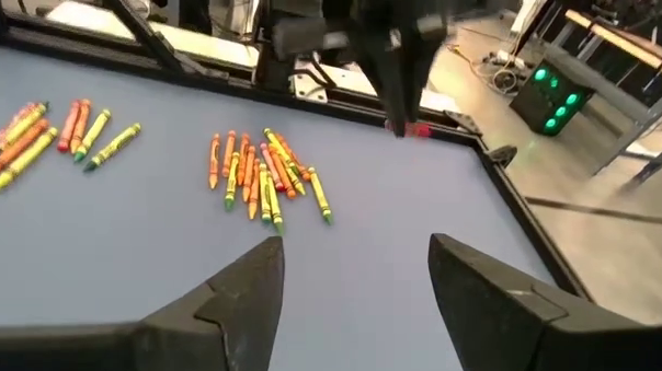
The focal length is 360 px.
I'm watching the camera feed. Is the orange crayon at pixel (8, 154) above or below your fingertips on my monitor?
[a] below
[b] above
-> [b] above
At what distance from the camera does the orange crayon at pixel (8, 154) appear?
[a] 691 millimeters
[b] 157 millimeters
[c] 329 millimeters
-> [c] 329 millimeters
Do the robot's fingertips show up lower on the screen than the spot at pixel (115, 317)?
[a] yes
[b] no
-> [b] no
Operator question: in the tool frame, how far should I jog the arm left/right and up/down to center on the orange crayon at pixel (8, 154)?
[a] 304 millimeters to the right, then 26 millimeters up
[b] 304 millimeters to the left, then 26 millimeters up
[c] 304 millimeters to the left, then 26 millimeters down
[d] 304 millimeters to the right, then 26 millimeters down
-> [c] 304 millimeters to the left, then 26 millimeters down
